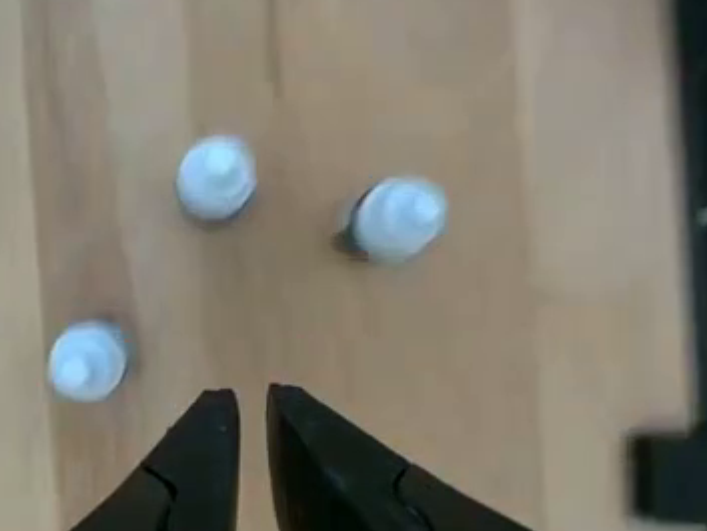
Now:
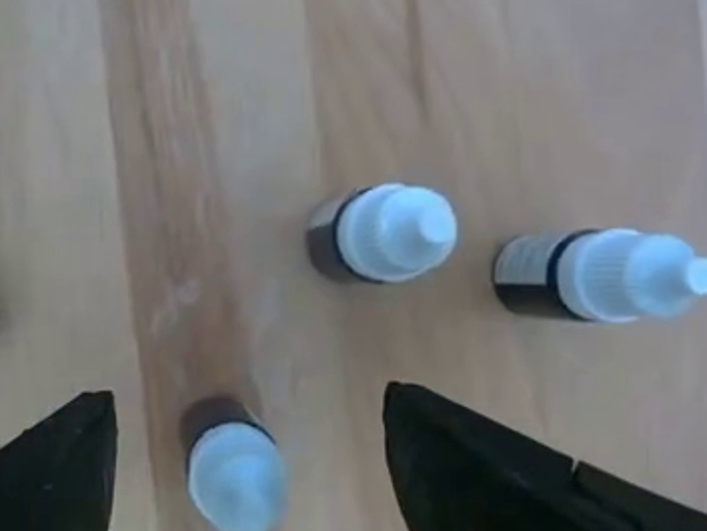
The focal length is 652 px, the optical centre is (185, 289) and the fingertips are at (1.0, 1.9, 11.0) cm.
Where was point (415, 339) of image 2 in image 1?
[266, 278]
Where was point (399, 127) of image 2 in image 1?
[257, 108]
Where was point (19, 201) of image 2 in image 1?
out of view
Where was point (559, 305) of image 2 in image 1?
[355, 245]
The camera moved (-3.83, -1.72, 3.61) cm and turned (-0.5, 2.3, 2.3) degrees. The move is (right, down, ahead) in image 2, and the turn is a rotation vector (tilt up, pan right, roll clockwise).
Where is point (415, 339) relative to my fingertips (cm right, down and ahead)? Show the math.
In image 1: (266, 278)
Lens distortion: small
Corrected for the turn = (266, 278) rotated by (0.5, -2.3, -2.3) degrees = (239, 270)
Disparity in x = 239 - 415 = -176 px
Pixels from centre = 239 - 185 = 54 px
Depth = (focal length · move right - pixels from centre · move ahead) / disparity = (652 · (-3.83) - 54 · 3.61) / (-176) = (-2497.16 - 194.94) / (-176) = -2692.1 / (-176) = 15.3 cm
Right of the camera = (x - centre x) · depth / focal length = (415 - 185) · 15.3 / 652 = 5.4 cm
Down from the camera = (y - centre y) · depth / focal length = (339 - 289) · 15.3 / 652 = 1.2 cm
Offset = (right, down, depth) - fingertips = (5.4, 1.2, 15.3) - (1.0, 1.9, 11.0) = (4.4, -0.7, 4.3) cm
Would the fingertips close on that exact spot? no
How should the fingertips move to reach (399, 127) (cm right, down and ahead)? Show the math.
In image 1: (257, 108)
Lens distortion: small
Corrected for the turn = (257, 108) rotated by (0.5, -2.3, -2.3) degrees = (223, 100)
Disparity in x = 223 - 399 = -176 px
Pixels from centre = 223 - 185 = 38 px
Depth = (focal length · move right - pixels from centre · move ahead) / disparity = (652 · (-3.83) - 38 · 3.61) / (-176) = (-2497.16 - 137.18) / (-176) = -2634.34 / (-176) = 15.0 cm
Right of the camera = (x - centre x) · depth / focal length = (399 - 185) · 15.0 / 652 = 4.9 cm
Down from the camera = (y - centre y) · depth / focal length = (127 - 289) · 15.0 / 652 = -3.7 cm
Offset = (right, down, depth) - fingertips = (4.9, -3.7, 15.0) - (1.0, 1.9, 11.0) = (3.9, -5.6, 4.0) cm
Would the fingertips close on that exact spot? no
